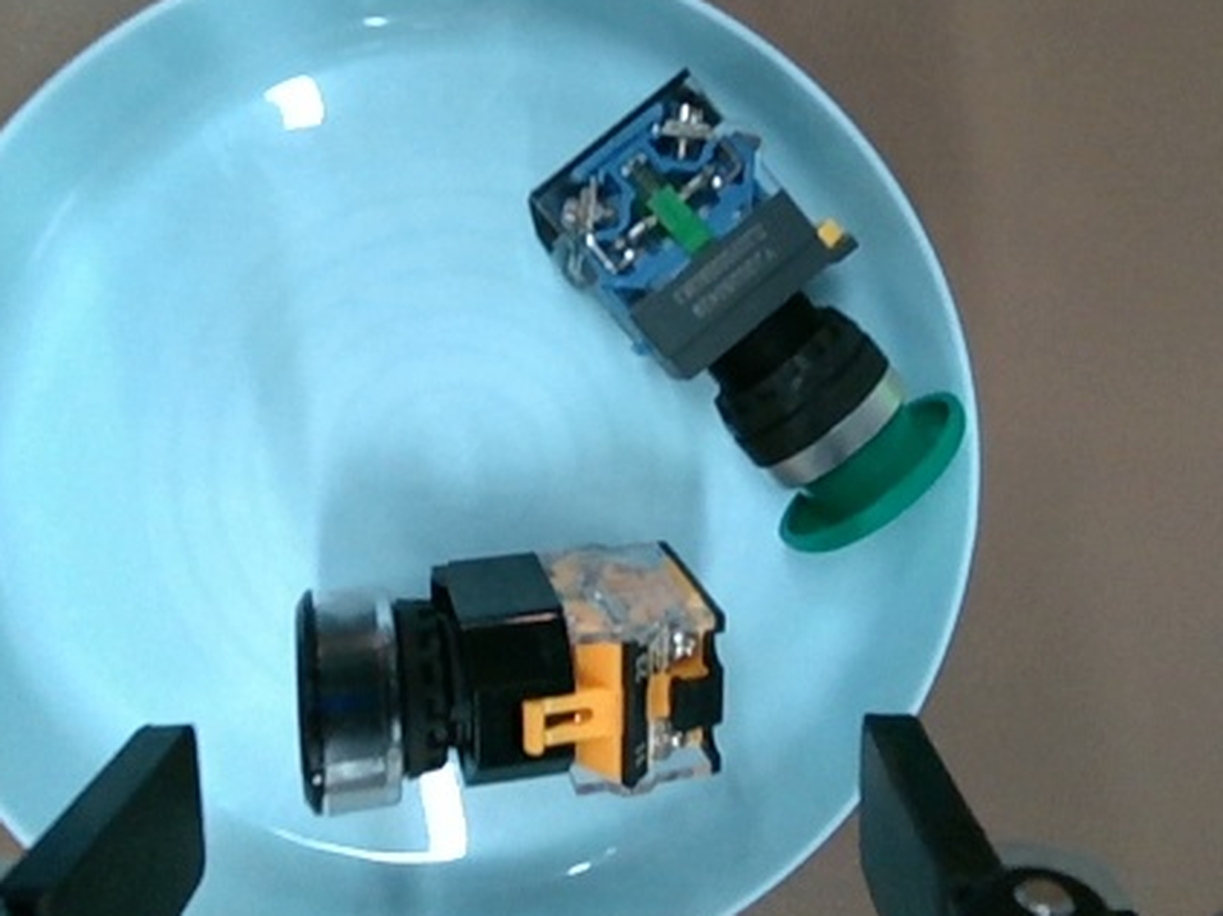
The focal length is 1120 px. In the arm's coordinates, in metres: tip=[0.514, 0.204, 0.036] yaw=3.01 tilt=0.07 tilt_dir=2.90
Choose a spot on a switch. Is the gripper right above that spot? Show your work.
Switch: pixel (539, 671)
Where the gripper would land: (537, 727)
Gap right in the image ~ 0.001 m
Gap up in the image ~ 0.008 m
Image right, in the arm's axes = (cos(yaw), sin(yaw)) = (cos(3.01), sin(3.01)) = (-0.991, 0.131)
Image up, in the arm's axes = (-sin(yaw), cos(yaw)) = (-0.131, -0.991)
Move = gap right * image right + gap up * image up = 0.001 * (-0.991, 0.131) + 0.008 * (-0.131, -0.991) = (-0.002, -0.008) m
Target = tip + move = (0.514, 0.204) + (-0.002, -0.008) = (0.512, 0.196) m
Length of the move = sqrt((-0.002)**2 + (-0.008)**2) = 0.008 m
Lined up (within 0.02 m)? 0.008 < 0.02, so yes
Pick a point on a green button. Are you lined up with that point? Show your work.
Green button: pixel (698, 264)
Where the gripper would land: (537, 727)
Gap right in the image ~ 0.027 m
Gap up in the image ~ 0.070 m
Image right, in the arm's axes = (cos(yaw), sin(yaw)) = (cos(3.01), sin(3.01)) = (-0.991, 0.131)
Image up, in the arm's axes = (-sin(yaw), cos(yaw)) = (-0.131, -0.991)
Move = gap right * image right + gap up * image up = 0.027 * (-0.991, 0.131) + 0.070 * (-0.131, -0.991) = (-0.036, -0.066) m
Target = tip + move = (0.514, 0.204) + (-0.036, -0.066) = (0.478, 0.138) m
Length of the move = sqrt((-0.036)**2 + (-0.066)**2) = 0.075 m
Lined up (within 0.02 m)? 0.075 >= 0.02, so no
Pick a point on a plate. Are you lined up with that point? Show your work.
Plate: pixel (21, 281)
Where the gripper would land: (537, 727)
Gap right in the image ~ -0.086 m
Gap up in the image ~ 0.068 m
Image right, in the arm's axes = (cos(yaw), sin(yaw)) = (cos(3.01), sin(3.01)) = (-0.991, 0.131)
Image up, in the arm's axes = (-sin(yaw), cos(yaw)) = (-0.131, -0.991)
Move = gap right * image right + gap up * image up = -0.086 * (-0.991, 0.131) + 0.068 * (-0.131, -0.991) = (0.076, -0.079) m
Target = tip + move = (0.514, 0.204) + (0.076, -0.079) = (0.590, 0.125) m
Length of the move = sqrt(0.076**2 + (-0.079)**2) = 0.110 m
Lined up (within 0.02 m)? 0.110 >= 0.02, so no
